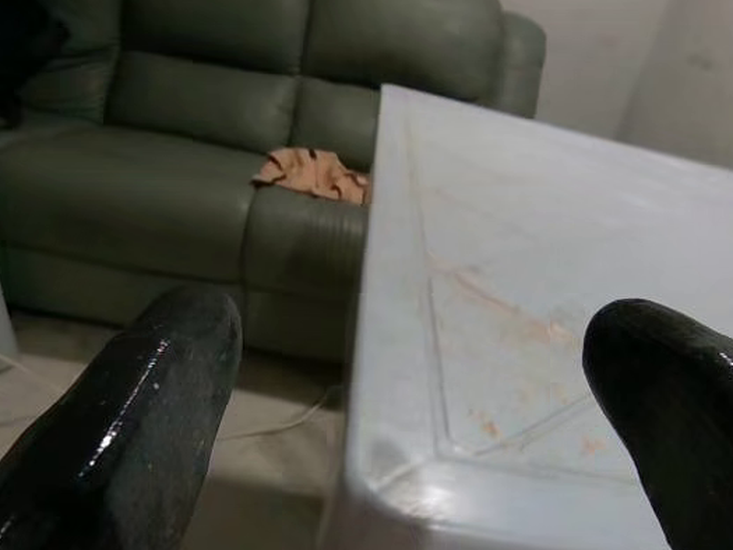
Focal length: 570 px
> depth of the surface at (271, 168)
Around 1187mm.
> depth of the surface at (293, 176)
Around 1168mm.
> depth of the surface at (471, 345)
Around 258mm.
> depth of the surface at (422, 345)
Around 249mm.
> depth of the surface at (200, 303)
Around 91mm.
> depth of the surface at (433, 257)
Around 337mm.
